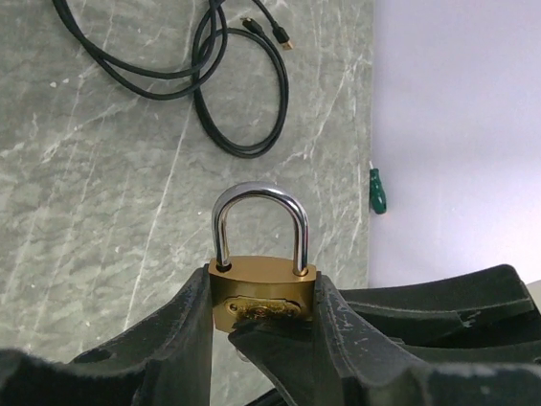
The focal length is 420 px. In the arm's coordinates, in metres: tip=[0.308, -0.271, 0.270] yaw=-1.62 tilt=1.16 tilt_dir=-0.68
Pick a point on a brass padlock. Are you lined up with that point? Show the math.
Brass padlock: at (260, 284)
Where the gripper would land if lowered straight down: (269, 280)
Offset right in the picture ≈ -0.013 m
Offset up in the picture ≈ 0.001 m
Picture right, in the arm's axes = (cos(yaw), sin(yaw)) = (cos(-1.62), sin(-1.62)) = (-0.049, -0.999)
Picture up, in the arm's axes = (-sin(yaw), cos(yaw)) = (0.999, -0.049)
Move = offset right × picture right + offset up × picture up = -0.013 × (-0.049, -0.999) + 0.001 × (0.999, -0.049) = (0.002, 0.013) m
Goal = tip + move = (0.308, -0.271) + (0.002, 0.013) = (0.310, -0.258) m
Distance to move = √(0.002² + 0.013²) = 0.013 m
Lined up (within 0.02 m)? 0.013 < 0.02, so yes
